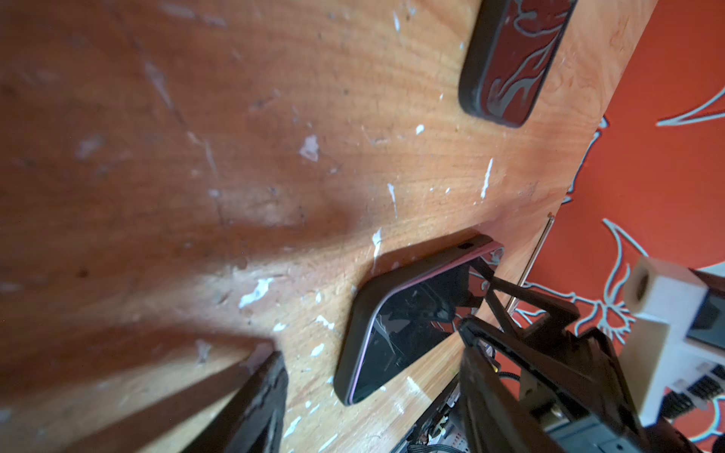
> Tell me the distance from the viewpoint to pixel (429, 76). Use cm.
About 9.6 centimetres.
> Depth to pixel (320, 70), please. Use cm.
About 6.7 centimetres.
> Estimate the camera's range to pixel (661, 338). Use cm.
About 14.7 centimetres.
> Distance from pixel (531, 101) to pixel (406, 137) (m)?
About 0.095 metres.
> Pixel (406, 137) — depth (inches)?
About 3.9 inches.
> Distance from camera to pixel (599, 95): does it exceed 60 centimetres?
Nope.
